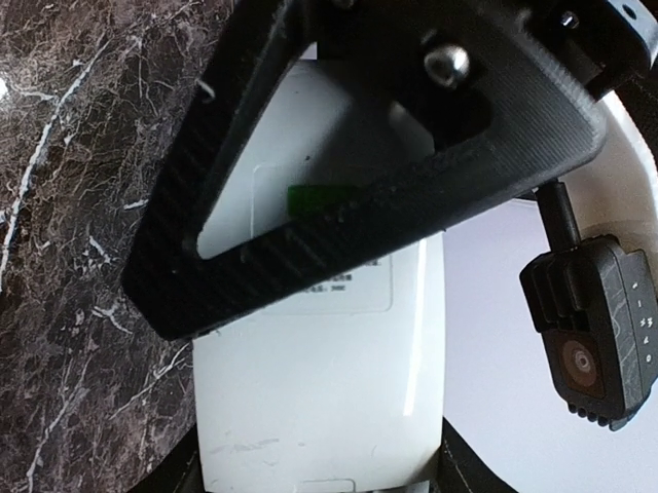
[request] how far away is the printed label at pixel (x=338, y=298) from the camera in this shot
[reply] 7.6 centimeters.
[request] The surface at (x=294, y=330) is how far from the camera?
[reply] 7.6 centimeters.
[request] Tell which is farther away: the surface at (x=288, y=363) or the surface at (x=562, y=133).
[reply] The surface at (x=288, y=363).
[request] Report the point-to-point distance between the surface at (x=288, y=363) and the printed label at pixel (x=338, y=298).
[reply] 1.8 centimeters.
[request] Is the surface at (x=340, y=178) or the surface at (x=473, y=76) the nearer one?
[reply] The surface at (x=473, y=76).
[request] What's the straight distance from the surface at (x=294, y=330) over to the surface at (x=562, y=133)?
[reply] 6.4 centimeters.
